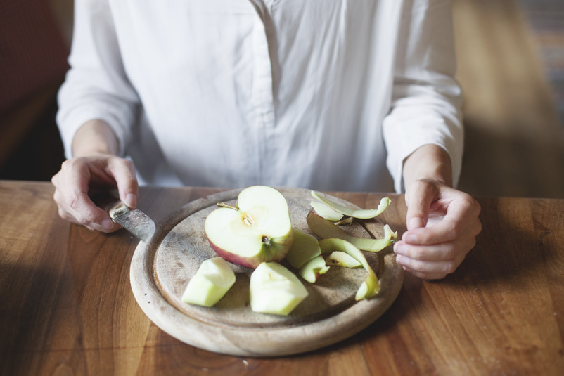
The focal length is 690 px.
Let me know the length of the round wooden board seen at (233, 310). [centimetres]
22.3
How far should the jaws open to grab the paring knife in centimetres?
2.0
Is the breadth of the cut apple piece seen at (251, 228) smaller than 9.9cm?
yes
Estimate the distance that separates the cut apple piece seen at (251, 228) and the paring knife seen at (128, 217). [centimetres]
13.1
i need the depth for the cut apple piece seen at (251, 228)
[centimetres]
62.3
